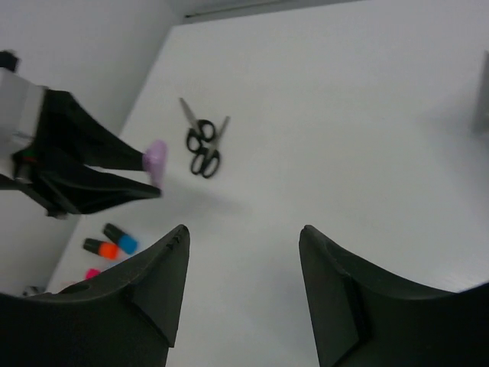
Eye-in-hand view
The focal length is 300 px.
Input: Should a person facing the camera turn right to look at the highlighter at column 157, row 161?
A. yes
B. no
Output: A
Input: If this image were split down the middle into two tiles, which tile would lack the highlighter at column 157, row 161, right or left?
A. left
B. right
Output: B
Input: Using a camera frame where z increases straight out from the lens, is the z value of the highlighter at column 157, row 161 larger than that of the scissors at column 202, row 144?
A. yes
B. no
Output: B
